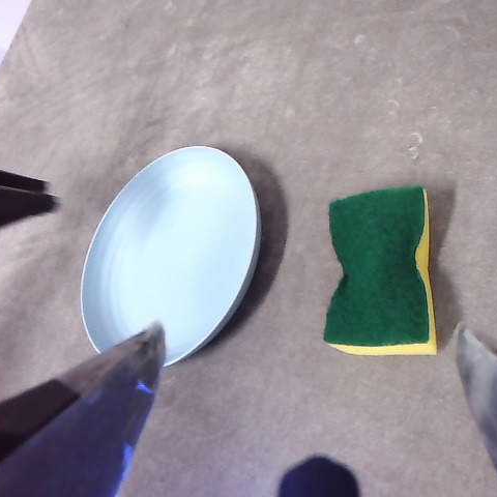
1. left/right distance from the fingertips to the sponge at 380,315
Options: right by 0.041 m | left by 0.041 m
right by 0.041 m
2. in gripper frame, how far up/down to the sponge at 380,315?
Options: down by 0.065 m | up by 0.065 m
down by 0.065 m
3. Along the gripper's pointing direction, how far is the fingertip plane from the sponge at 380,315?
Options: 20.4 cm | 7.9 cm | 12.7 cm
12.7 cm
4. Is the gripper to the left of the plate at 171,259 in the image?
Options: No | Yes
No
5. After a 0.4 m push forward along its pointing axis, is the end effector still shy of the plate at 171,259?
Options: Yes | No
No
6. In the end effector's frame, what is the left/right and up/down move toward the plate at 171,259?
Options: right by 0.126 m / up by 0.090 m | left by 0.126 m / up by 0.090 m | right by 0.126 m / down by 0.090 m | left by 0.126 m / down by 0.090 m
left by 0.126 m / down by 0.090 m
